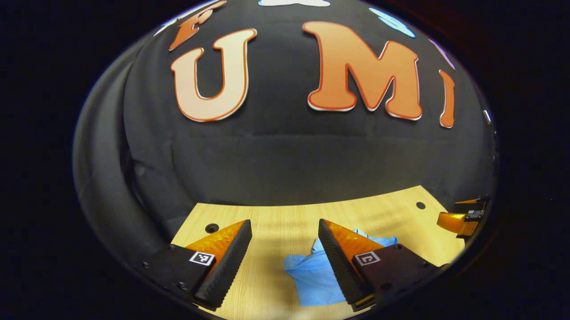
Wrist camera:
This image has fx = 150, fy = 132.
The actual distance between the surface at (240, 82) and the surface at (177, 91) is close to 7.7 inches.
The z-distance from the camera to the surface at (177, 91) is 10.3 inches.
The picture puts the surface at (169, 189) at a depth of 16.3 inches.
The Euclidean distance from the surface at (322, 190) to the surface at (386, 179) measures 11.0 inches.
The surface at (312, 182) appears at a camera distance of 17.9 inches.
